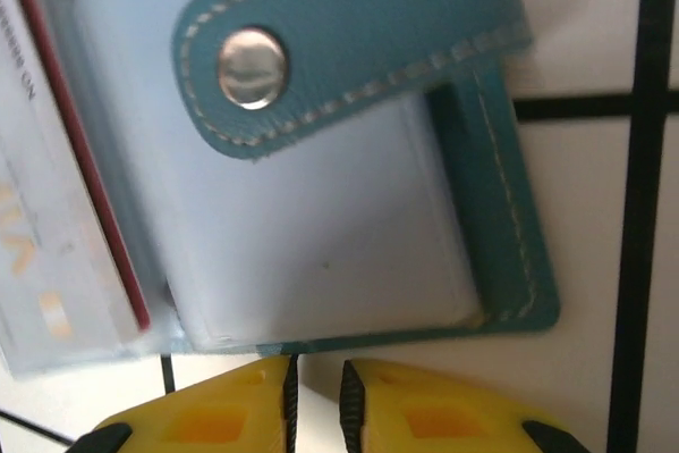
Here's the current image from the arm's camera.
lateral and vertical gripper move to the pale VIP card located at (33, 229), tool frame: left 0.07 metres; up 0.02 metres
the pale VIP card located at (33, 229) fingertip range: 0.08 metres
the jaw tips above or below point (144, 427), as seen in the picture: above
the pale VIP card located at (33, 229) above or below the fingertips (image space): above
